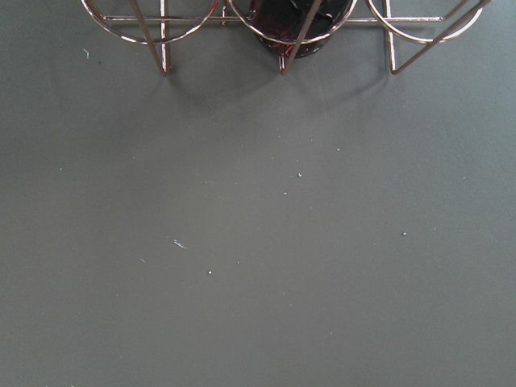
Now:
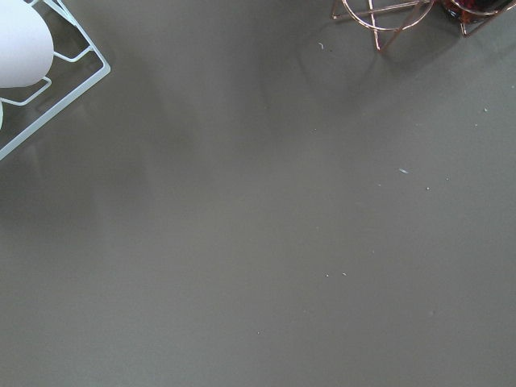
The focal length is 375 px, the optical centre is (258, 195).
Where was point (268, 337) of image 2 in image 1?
out of view
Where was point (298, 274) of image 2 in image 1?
out of view
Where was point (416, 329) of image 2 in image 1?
out of view
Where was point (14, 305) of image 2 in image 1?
out of view
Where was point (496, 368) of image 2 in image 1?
out of view
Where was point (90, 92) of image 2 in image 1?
out of view
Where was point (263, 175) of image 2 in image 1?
out of view
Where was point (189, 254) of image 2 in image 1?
out of view
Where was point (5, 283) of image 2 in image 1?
out of view
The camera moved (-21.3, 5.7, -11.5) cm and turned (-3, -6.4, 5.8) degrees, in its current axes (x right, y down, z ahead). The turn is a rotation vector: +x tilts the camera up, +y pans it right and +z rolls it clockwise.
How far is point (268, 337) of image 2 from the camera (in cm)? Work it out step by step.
In image 1: out of view, so can't triangulate
Estimated depth ≈ 40.6 cm
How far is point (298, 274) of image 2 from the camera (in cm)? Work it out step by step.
In image 1: out of view, so can't triangulate
Estimated depth ≈ 40.4 cm
